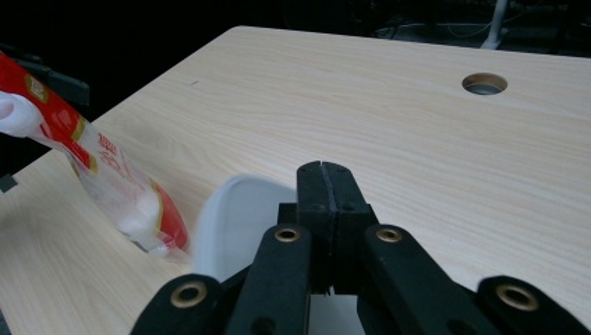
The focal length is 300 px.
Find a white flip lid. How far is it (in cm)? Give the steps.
Location: (21, 117)
Edges: (21, 97), (21, 137)
Apparent span = 137 − 97 = 40 px
Actual span ≈ 2.4 cm
Distance = focal length × actual span / apparent span = 300 × 2.4 / 40 = 18.0 cm
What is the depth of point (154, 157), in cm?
42.4
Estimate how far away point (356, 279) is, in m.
0.081
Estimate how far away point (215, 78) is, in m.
0.542
